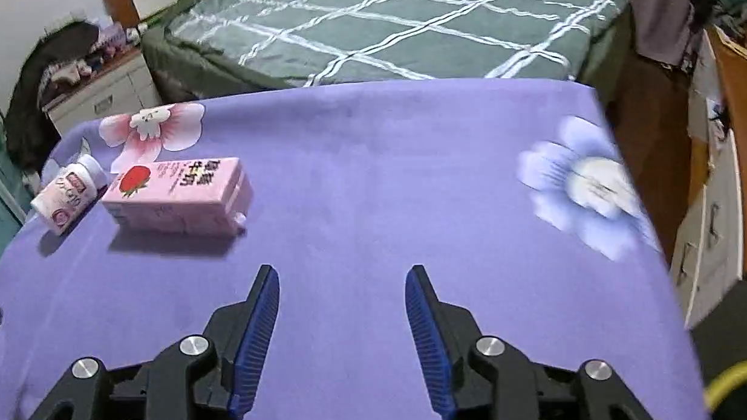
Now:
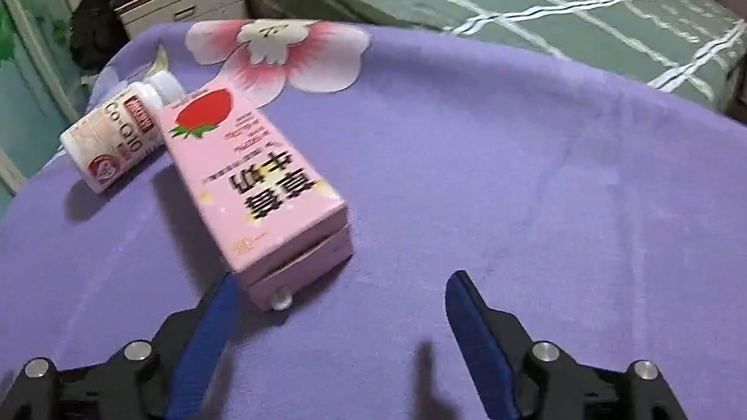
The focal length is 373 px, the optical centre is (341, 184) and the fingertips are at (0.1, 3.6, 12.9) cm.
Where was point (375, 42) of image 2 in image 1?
[208, 110]
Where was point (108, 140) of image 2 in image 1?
[60, 200]
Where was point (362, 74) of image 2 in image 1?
[203, 134]
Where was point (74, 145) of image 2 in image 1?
[41, 206]
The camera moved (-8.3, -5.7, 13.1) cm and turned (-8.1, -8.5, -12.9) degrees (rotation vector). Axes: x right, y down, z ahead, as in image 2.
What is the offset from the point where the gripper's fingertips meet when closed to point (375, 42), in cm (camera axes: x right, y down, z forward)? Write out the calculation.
Same point in image 1: (208, 110)
Lens distortion: too large to triangulate
Estimated depth ≈ 24.1 cm
Right of the camera ≈ 2.3 cm
Down from the camera ≈ -9.7 cm
From the fingertips = (right, down, depth) − fingertips = (2.3, -9.7, 24.1) − (0.1, 3.6, 12.9) = (2.2, -13.3, 11.2) cm
Between the fingers? no
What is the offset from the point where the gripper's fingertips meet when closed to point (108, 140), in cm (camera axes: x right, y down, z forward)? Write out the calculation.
Same point in image 1: (60, 200)
Lens distortion: too large to triangulate
Estimated depth ≈ 18.9 cm
Right of the camera ≈ -13.8 cm
Down from the camera ≈ -2.6 cm
From the fingertips = (right, down, depth) − fingertips = (-13.8, -2.6, 18.9) − (0.1, 3.6, 12.9) = (-13.9, -6.2, 6.0) cm
Between the fingers? no
